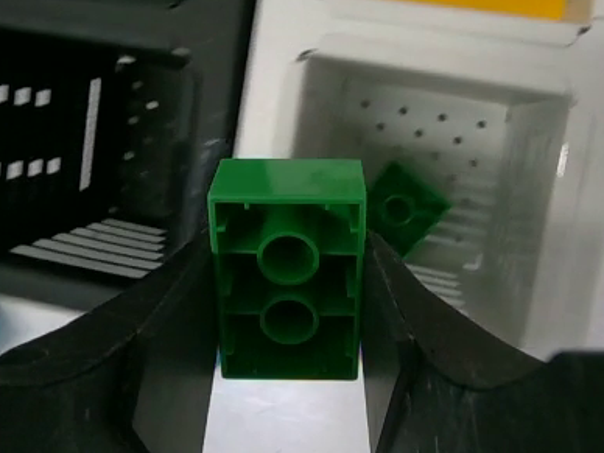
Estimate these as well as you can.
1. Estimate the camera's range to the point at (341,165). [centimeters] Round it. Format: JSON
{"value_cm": 14}
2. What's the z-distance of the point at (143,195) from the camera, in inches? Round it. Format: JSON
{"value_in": 12}
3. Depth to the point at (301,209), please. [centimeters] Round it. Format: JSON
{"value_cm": 13}
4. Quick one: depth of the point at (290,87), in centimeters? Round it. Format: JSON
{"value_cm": 17}
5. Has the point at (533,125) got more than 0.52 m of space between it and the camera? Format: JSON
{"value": false}
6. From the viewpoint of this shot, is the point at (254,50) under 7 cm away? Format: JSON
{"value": false}
